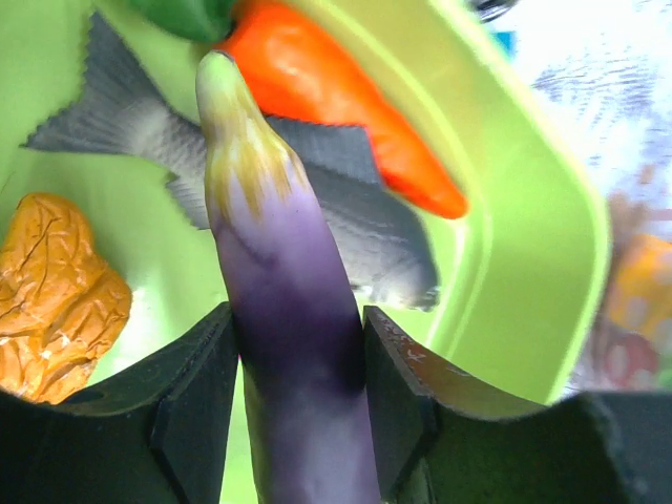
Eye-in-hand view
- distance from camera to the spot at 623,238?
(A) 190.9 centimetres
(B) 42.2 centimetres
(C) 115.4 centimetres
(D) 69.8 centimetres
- B
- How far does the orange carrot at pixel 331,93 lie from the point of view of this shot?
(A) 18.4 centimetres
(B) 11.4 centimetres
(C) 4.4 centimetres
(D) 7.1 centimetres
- A
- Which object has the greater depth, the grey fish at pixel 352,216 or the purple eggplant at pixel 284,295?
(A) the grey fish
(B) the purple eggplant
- A
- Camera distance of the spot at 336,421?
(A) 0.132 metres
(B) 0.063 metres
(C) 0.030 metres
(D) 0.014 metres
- A
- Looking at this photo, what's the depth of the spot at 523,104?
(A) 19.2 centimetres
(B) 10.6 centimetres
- A
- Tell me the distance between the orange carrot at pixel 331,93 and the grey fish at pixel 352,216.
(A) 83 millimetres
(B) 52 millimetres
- B
